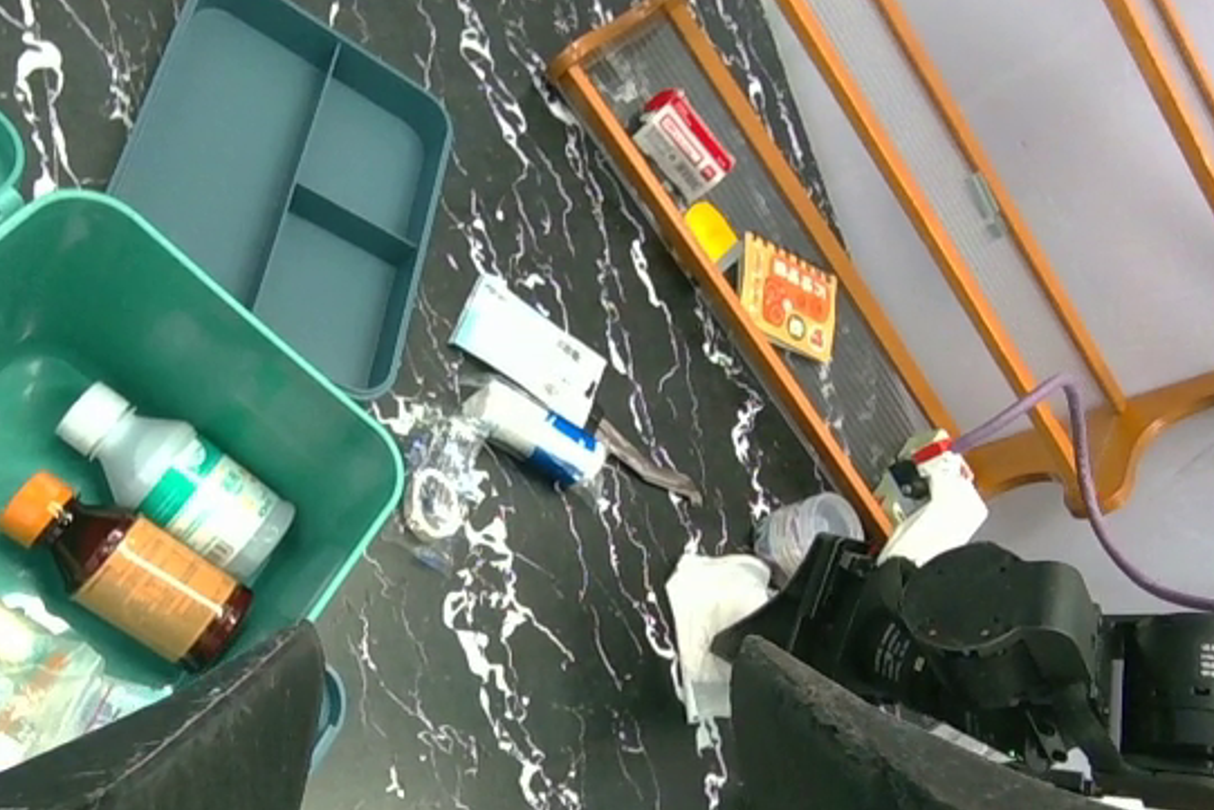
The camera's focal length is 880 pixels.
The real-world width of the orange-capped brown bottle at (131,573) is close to 1.6 in.
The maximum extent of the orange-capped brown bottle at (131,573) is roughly 3.9 in.
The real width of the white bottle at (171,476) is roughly 1.6 in.
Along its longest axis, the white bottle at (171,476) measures 3.9 in.
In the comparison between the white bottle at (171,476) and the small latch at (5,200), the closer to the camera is the small latch.
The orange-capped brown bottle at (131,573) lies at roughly 13.6 in from the camera.
